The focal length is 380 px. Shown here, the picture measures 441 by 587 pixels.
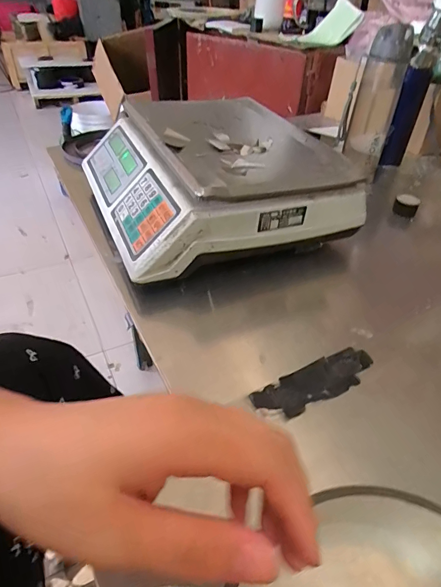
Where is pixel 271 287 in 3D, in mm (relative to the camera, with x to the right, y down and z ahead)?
(70, -8, 523)

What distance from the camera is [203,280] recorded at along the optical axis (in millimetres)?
476

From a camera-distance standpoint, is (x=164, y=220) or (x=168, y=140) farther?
(x=168, y=140)

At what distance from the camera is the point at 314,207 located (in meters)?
0.475

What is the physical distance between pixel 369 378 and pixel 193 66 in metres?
1.291

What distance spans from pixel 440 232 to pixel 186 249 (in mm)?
721

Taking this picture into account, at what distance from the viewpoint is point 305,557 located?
0.152m

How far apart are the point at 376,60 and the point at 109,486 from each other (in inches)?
30.76

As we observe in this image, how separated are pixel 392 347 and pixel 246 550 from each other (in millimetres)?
318

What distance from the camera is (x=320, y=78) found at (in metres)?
1.019

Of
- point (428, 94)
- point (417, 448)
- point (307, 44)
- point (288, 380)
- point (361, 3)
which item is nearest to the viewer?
point (417, 448)

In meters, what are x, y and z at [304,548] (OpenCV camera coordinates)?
(0.033, 0.100, 0.151)

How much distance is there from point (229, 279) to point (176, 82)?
1619mm

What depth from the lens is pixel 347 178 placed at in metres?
0.470

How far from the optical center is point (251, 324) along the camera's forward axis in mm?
527

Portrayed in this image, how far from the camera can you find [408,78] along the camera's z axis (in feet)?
2.308

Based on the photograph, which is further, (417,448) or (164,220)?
(164,220)

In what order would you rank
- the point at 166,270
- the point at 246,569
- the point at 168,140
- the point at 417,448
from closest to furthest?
the point at 246,569 < the point at 417,448 < the point at 166,270 < the point at 168,140

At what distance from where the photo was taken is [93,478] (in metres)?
0.141

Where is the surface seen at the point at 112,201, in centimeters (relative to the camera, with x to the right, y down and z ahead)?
(-14.8, -12.6, 52.7)

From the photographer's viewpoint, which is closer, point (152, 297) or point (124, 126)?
point (152, 297)

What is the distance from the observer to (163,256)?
42.6 centimetres

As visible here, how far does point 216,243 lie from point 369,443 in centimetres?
25.4
